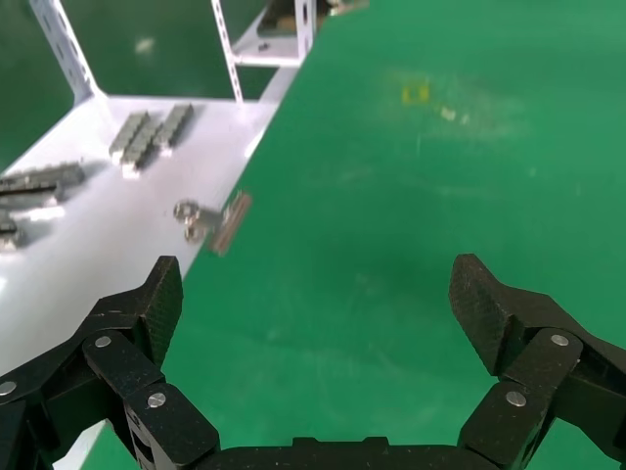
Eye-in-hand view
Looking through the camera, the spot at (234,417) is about 25.7 centimetres away.
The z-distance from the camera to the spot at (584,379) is 10.2 centimetres.
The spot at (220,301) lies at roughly 31.6 centimetres from the camera.
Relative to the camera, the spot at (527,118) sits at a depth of 43.7 centimetres.
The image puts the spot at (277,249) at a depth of 34.7 centimetres.
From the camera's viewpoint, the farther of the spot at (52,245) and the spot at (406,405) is the spot at (52,245).
